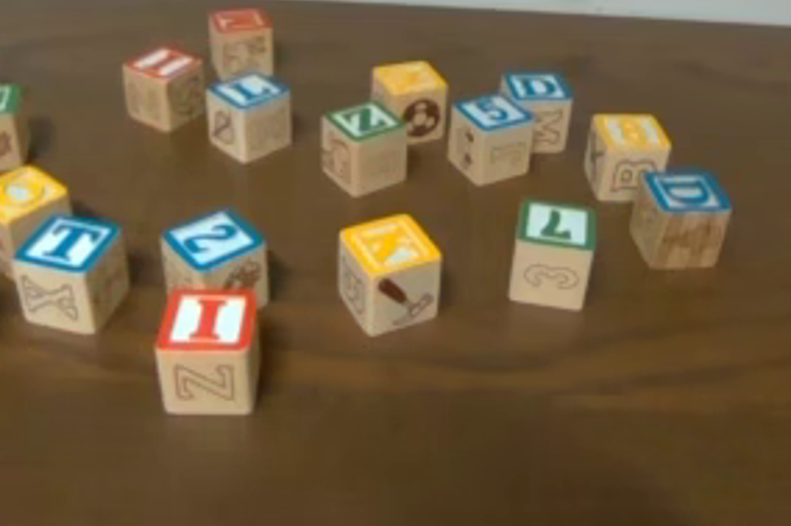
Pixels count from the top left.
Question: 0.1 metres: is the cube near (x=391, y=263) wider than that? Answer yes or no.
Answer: No.

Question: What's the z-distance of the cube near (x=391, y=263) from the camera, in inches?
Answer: The depth is 13 inches.

